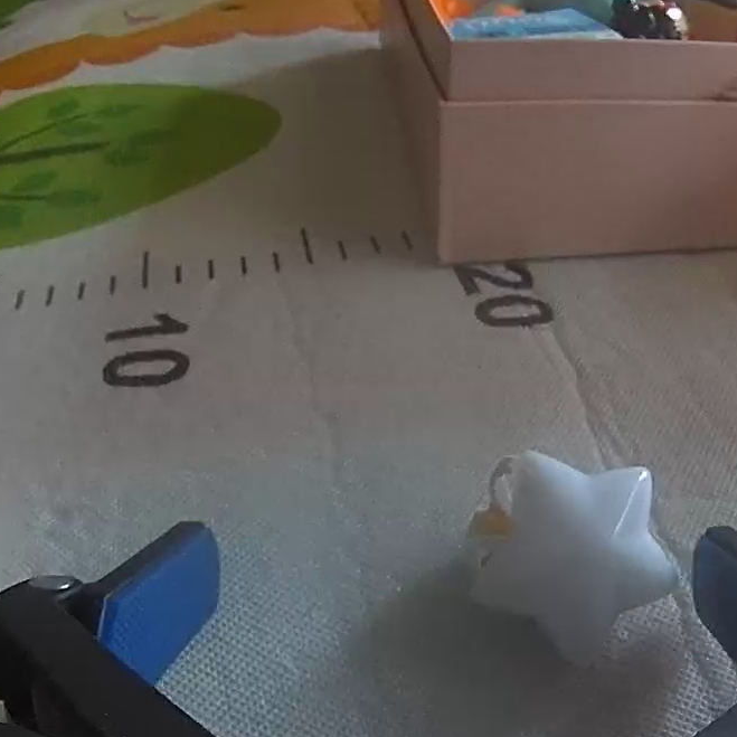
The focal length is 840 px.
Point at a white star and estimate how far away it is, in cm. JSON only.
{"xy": [564, 546], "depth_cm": 13.9}
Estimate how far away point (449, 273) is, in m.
0.241
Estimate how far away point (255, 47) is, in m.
0.386
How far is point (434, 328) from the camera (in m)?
0.222
